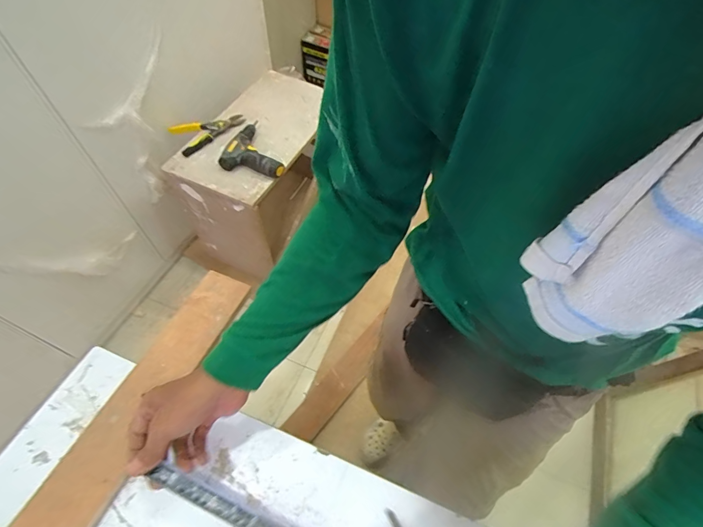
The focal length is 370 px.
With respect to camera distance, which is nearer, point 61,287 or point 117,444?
point 117,444

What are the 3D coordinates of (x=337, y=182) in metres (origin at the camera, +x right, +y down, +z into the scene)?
(-0.013, -0.082, 0.389)

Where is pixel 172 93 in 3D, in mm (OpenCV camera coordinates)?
(-586, -556, 1301)

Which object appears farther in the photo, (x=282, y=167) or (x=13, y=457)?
(x=282, y=167)

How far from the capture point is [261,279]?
149.9 centimetres

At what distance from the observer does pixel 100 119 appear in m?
1.042

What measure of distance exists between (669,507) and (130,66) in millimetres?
1392

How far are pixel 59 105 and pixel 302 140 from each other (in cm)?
62.4

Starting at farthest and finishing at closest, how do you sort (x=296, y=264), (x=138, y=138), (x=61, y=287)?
(x=138, y=138), (x=61, y=287), (x=296, y=264)

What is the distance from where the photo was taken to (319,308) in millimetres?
420

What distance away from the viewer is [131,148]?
1176 mm

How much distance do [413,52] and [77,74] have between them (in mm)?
948

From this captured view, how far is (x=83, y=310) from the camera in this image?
1168mm

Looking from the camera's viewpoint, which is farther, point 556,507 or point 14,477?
point 556,507

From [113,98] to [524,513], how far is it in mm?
1774

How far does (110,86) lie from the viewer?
1042 mm

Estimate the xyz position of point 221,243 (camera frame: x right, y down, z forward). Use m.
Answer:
(-0.470, -0.067, 1.396)

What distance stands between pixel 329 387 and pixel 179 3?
124.3cm

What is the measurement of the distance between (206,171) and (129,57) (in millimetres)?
331

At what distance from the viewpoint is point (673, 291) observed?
0.180 metres

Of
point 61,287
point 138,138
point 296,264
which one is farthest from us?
point 138,138

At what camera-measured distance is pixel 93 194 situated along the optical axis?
3.596 ft

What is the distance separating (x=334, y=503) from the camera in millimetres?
459
